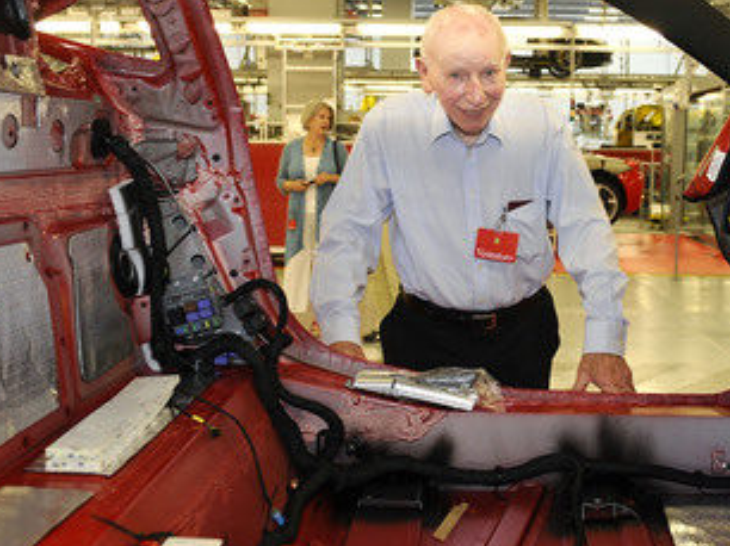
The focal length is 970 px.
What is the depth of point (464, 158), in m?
2.03
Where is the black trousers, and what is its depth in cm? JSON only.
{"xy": [475, 342], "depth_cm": 205.4}
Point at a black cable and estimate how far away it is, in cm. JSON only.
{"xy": [139, 225], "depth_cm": 157.9}
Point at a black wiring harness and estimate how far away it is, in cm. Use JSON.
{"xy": [387, 466], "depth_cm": 151.4}
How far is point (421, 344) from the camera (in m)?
2.10
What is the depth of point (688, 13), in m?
1.47
